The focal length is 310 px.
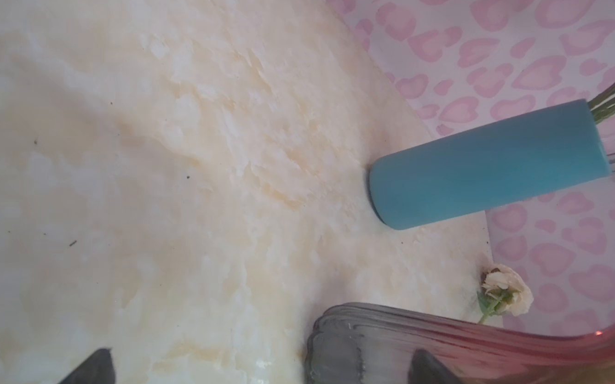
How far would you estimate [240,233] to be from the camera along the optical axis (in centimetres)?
25.6

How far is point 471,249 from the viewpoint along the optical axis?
709 millimetres

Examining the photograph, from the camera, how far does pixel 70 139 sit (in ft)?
0.564

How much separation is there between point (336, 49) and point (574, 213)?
26.69 inches

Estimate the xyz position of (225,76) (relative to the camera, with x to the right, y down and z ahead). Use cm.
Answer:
(-8.1, -10.4, 28.9)

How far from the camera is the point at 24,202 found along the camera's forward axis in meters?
0.147

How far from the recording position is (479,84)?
657mm

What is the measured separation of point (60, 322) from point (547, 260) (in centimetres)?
92.6

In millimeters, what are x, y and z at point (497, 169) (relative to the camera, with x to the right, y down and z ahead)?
(190, -22, 353)

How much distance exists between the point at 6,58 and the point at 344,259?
13.07 inches

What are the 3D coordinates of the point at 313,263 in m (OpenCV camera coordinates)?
(0.002, 0.068, 0.317)

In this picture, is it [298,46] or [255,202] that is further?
[298,46]

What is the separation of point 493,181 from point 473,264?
38.6cm

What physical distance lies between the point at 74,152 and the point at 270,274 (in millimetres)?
175

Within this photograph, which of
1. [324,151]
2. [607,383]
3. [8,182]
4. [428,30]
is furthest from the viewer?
[428,30]

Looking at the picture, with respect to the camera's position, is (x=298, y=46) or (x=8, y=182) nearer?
(x=8, y=182)

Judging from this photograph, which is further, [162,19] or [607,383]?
[162,19]

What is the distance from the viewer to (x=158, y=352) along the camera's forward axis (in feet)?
0.603

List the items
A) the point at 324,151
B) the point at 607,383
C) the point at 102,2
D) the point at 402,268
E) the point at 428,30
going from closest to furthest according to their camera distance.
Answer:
the point at 607,383 → the point at 102,2 → the point at 324,151 → the point at 402,268 → the point at 428,30

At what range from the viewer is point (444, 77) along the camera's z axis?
0.647 metres

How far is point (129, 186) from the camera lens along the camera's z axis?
19.3 cm

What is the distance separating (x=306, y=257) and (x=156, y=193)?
6.30 inches

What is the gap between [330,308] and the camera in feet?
0.986
